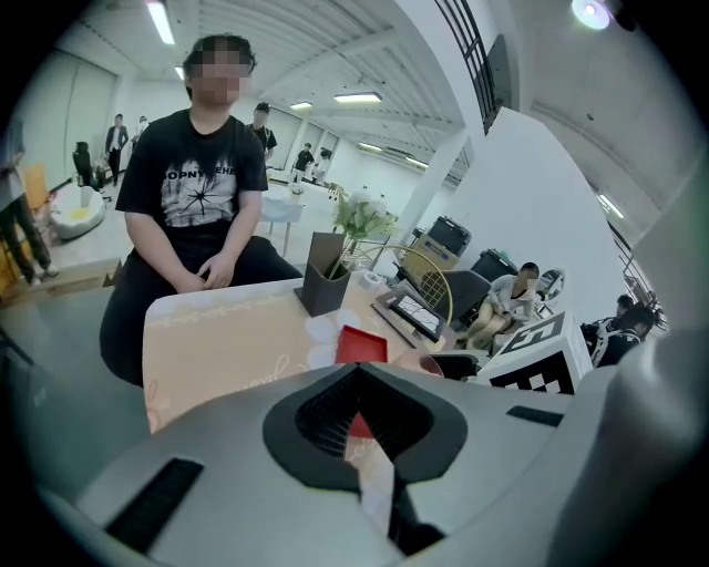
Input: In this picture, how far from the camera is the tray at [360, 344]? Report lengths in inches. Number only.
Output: 12.7
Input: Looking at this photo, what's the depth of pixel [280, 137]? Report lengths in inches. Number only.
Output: 142.6
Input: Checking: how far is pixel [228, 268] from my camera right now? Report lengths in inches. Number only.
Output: 17.4
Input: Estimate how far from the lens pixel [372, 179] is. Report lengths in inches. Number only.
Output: 198.4
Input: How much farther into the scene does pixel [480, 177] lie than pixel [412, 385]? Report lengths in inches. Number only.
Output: 82.8
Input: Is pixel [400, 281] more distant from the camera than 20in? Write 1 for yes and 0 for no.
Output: 1
